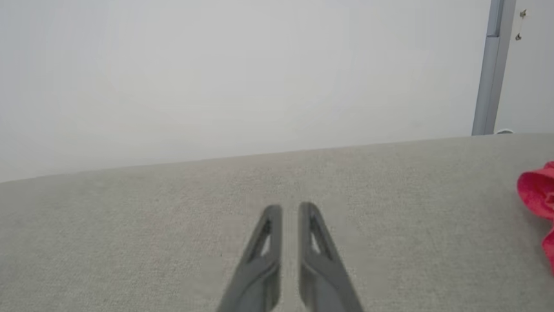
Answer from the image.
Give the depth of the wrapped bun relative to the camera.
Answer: Not in frame
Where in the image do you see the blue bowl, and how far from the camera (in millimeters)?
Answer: No blue bowl in this image
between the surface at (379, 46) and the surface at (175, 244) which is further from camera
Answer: The surface at (379, 46)
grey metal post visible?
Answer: Yes
